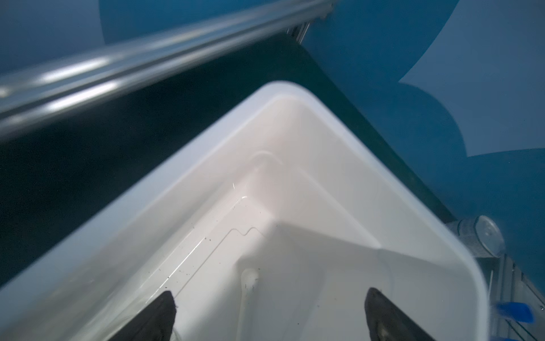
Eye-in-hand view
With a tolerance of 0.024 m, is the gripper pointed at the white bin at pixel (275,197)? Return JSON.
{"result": false}
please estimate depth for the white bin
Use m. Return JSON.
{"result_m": 0.252}
